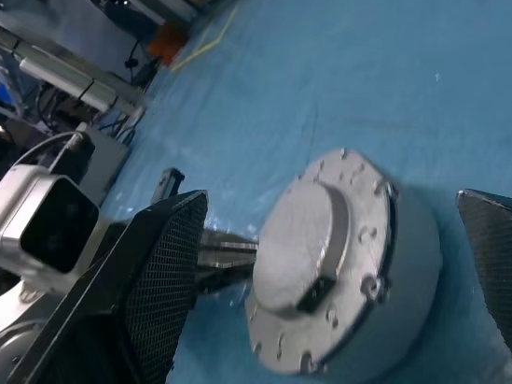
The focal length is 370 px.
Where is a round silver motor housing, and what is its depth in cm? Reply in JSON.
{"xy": [347, 267], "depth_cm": 12.7}
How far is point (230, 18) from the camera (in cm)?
62.6
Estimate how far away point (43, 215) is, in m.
0.18
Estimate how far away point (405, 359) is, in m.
0.15
